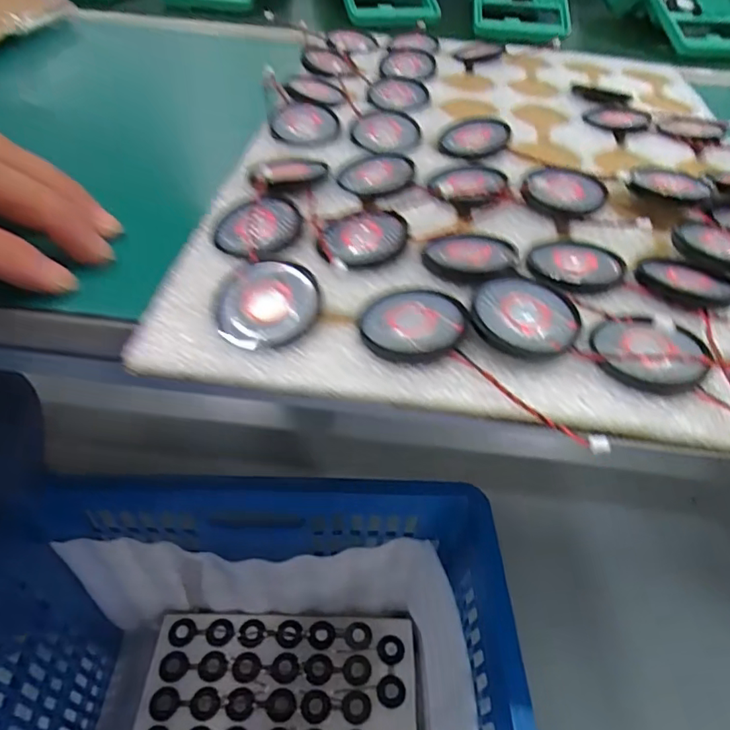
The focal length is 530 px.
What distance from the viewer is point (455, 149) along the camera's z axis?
0.799 ft

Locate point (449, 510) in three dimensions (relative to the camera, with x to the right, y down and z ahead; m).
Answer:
(0.086, 0.149, 0.539)

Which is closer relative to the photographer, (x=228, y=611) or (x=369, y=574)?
(x=369, y=574)

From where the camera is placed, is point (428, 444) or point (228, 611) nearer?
point (228, 611)

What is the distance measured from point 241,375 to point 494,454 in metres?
1.03

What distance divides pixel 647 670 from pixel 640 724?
0.256 feet

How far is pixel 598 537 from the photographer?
0.95 metres

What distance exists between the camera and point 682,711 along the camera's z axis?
0.80 metres

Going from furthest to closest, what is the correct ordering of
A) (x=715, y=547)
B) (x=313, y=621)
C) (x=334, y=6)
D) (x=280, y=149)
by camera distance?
1. (x=715, y=547)
2. (x=313, y=621)
3. (x=334, y=6)
4. (x=280, y=149)

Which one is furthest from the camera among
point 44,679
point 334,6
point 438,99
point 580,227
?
point 44,679

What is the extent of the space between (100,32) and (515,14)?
0.31 meters

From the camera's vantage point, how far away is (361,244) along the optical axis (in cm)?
18.8

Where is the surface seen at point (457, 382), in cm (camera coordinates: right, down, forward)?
(2.7, 0.5, 15.2)

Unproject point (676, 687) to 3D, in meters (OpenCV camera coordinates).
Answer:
(0.486, 0.502, 0.821)

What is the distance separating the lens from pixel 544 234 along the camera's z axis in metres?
0.20

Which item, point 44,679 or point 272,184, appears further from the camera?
point 44,679

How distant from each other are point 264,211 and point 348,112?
10.5 cm

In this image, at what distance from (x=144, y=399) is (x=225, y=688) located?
0.60 meters

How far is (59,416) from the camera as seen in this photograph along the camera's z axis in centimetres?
111.6

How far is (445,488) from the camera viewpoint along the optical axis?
527mm

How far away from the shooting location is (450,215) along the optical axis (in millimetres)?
208

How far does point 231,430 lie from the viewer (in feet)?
3.81

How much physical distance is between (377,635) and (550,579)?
1.306 feet
